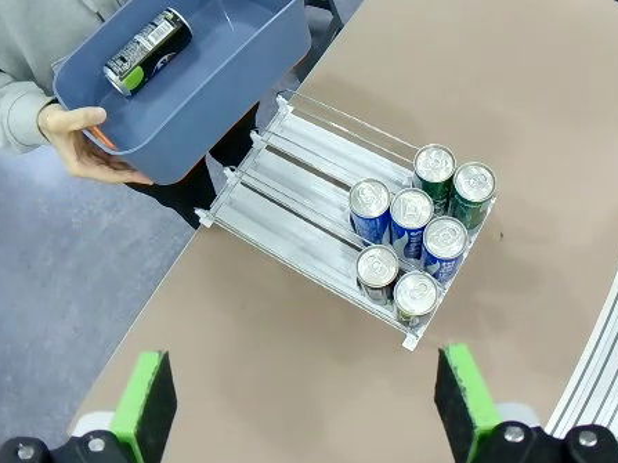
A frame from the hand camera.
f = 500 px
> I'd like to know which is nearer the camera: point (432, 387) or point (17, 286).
point (432, 387)
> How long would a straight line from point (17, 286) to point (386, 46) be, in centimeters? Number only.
178.0
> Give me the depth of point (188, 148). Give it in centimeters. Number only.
53.1
